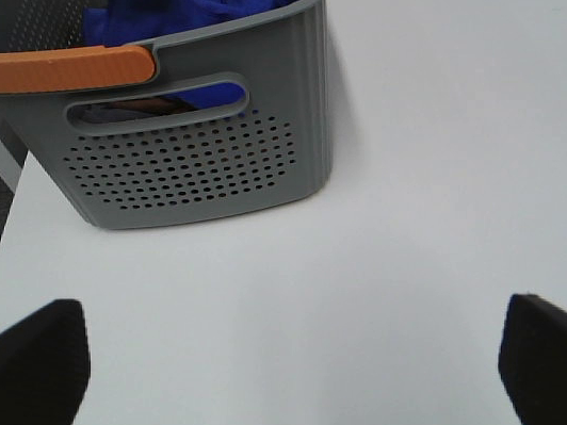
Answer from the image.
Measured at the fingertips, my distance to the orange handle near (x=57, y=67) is 0.260 m.
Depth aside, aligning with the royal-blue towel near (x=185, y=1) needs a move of 0.094 m left and 0.067 m up.
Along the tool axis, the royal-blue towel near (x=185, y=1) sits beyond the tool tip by 0.423 m.
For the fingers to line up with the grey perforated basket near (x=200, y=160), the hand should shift 0.066 m left.
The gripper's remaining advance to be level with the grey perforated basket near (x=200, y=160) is 0.280 m.
